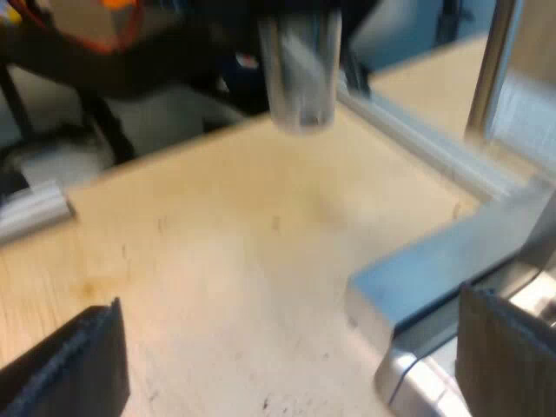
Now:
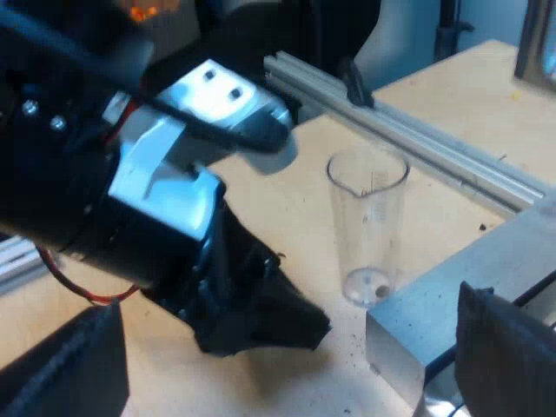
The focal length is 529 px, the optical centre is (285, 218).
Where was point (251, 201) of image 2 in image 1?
[254, 170]
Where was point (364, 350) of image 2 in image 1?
[344, 306]
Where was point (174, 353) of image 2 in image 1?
[182, 297]
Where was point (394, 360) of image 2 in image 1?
[369, 317]
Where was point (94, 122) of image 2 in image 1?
moved
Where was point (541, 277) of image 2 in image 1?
[498, 259]
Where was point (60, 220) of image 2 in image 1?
moved
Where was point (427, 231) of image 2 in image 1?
[409, 211]
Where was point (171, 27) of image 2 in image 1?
out of view
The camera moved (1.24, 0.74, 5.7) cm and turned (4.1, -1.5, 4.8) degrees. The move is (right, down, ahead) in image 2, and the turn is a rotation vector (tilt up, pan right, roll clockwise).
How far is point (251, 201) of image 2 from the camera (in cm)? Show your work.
In image 1: (254, 170)
Lens distortion: small
With the camera's turn undone = (254, 170) rotated by (-4.1, 1.5, -4.8) degrees = (266, 210)
Disparity in x = 266 - 251 = 15 px
Pixels from centre = 266 - 285 = -19 px
Depth = (focal length * move right - pixels from centre * move ahead) / disparity = (529 * 1.24 - (-19) * 5.7) / 15 = (655.96 - (-108.3)) / 15 = 764.26 / 15 = 51.0 cm
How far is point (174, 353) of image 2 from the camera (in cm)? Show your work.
In image 1: (182, 297)
Lens distortion: small
With the camera's turn undone = (182, 297) rotated by (-4.1, 1.5, -4.8) degrees = (204, 344)
Disparity in x = 204 - 174 = 30 px
Pixels from centre = 204 - 285 = -81 px
Depth = (focal length * move right - pixels from centre * move ahead) / disparity = (529 * 1.24 - (-81) * 5.7) / 30 = (655.96 - (-461.7)) / 30 = 1117.66 / 30 = 37.3 cm
